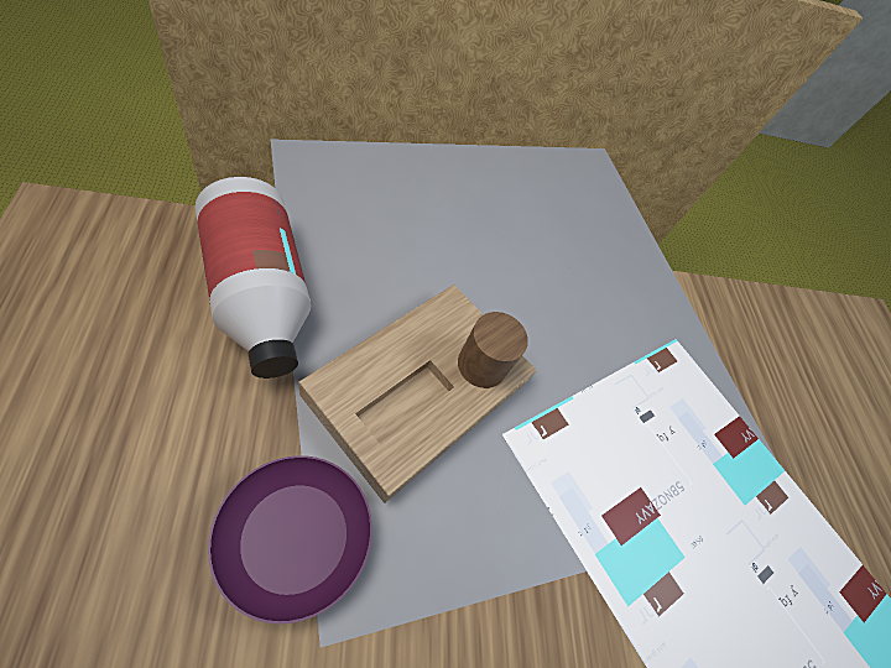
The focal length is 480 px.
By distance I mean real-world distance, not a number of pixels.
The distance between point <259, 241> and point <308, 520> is 7 inches.
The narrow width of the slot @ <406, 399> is 1 inch.
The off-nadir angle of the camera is 33 degrees.
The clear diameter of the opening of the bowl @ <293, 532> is 3 inches.
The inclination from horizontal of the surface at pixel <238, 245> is 13 degrees.
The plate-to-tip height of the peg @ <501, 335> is 2 inches.
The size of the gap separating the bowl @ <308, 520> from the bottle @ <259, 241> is 2 inches.
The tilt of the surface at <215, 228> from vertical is 53 degrees.
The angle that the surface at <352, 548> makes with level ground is 46 degrees.
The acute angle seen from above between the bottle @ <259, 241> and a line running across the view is 70 degrees.
